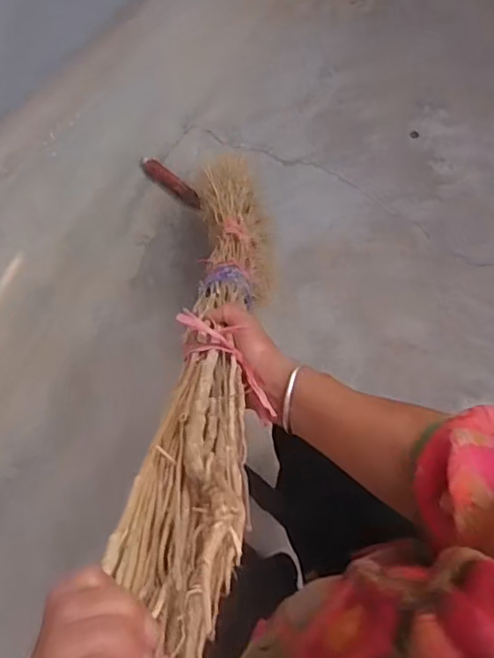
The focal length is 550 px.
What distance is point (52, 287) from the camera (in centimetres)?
139.7

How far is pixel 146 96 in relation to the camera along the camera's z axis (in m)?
1.54

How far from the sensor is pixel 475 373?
1589 millimetres

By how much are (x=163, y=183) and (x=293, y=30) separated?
2.374ft

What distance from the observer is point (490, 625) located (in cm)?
25.7

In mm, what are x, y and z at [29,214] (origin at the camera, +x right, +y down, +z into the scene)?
(-583, -308, 1376)

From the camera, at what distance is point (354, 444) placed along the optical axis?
47.5 centimetres

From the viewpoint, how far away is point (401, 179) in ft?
5.30

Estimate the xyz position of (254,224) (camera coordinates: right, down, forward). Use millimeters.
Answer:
(11, -229, 1159)

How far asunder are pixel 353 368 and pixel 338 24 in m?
1.11

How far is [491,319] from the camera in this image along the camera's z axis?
158.7 cm

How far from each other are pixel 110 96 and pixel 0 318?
2.358 feet

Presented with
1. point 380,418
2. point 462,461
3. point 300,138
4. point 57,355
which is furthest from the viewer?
point 300,138

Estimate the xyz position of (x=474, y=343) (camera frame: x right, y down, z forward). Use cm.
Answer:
(57.8, 1.4, 159.0)

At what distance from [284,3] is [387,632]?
1859mm

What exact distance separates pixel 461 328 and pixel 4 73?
134.9 cm

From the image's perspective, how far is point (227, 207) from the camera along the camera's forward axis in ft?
3.79

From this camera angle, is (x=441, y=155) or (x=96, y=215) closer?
(x=96, y=215)

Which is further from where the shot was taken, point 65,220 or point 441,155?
point 441,155

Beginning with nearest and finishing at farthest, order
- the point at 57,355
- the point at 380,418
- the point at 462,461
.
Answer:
the point at 462,461 → the point at 380,418 → the point at 57,355

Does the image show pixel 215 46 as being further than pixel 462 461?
Yes

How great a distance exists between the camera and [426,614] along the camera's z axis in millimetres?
286

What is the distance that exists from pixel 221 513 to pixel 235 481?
0.258 ft
